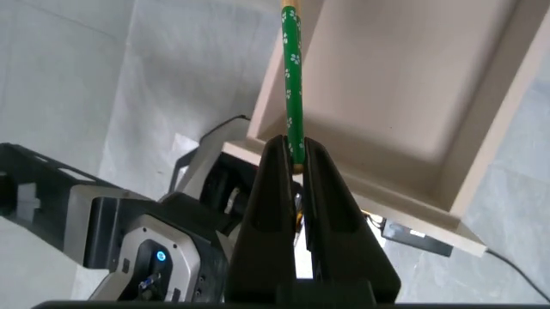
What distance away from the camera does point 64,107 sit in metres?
1.075

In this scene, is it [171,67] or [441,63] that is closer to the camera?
[441,63]

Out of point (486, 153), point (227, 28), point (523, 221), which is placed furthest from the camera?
point (227, 28)

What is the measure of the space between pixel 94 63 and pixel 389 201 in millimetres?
1199

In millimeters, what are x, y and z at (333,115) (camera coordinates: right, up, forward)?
(129, 82, 602)

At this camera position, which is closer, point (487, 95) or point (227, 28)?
point (487, 95)

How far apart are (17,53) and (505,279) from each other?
5.445 feet

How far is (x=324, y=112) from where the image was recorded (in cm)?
60.8

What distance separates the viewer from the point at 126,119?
125.1 cm

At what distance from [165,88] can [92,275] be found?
1.122 metres

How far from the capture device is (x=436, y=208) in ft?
1.430

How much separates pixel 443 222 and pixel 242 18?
0.923m

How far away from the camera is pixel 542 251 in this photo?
793 mm

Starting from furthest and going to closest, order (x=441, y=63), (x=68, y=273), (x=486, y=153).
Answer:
1. (x=68, y=273)
2. (x=441, y=63)
3. (x=486, y=153)

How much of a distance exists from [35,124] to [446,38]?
129.0 centimetres

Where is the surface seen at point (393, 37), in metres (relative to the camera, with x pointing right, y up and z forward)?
(0.240, 0.234, 0.558)

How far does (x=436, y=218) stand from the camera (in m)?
0.422

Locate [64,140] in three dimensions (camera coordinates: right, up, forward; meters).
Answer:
(-0.850, 0.054, 1.133)

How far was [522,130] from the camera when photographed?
789 mm

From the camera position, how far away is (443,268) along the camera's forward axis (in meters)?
0.883

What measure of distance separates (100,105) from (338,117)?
1082 millimetres

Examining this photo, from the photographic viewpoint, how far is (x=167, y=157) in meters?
1.209

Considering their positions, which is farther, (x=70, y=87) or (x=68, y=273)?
(x=68, y=273)
